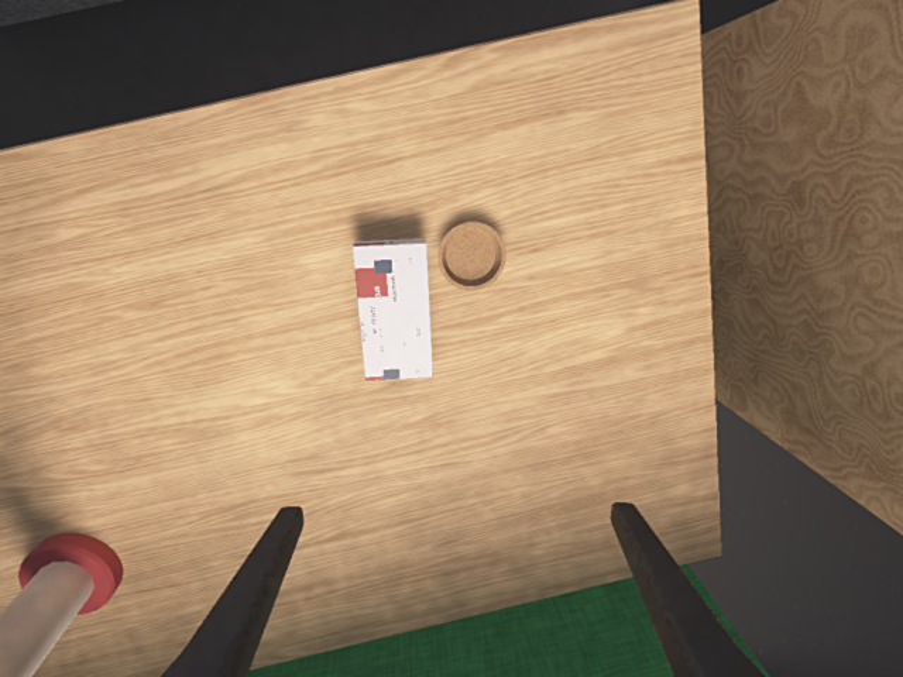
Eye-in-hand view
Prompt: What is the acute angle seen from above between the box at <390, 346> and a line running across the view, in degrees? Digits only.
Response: 88

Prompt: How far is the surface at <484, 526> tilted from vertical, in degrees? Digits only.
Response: 90

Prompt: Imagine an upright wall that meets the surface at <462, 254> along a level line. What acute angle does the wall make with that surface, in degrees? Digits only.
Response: 90

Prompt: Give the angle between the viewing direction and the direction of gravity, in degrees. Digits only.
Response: 19

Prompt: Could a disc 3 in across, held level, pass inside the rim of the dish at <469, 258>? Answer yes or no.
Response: no

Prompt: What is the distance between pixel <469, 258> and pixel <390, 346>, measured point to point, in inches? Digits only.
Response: 4

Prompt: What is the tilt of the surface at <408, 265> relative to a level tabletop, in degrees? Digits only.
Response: 0

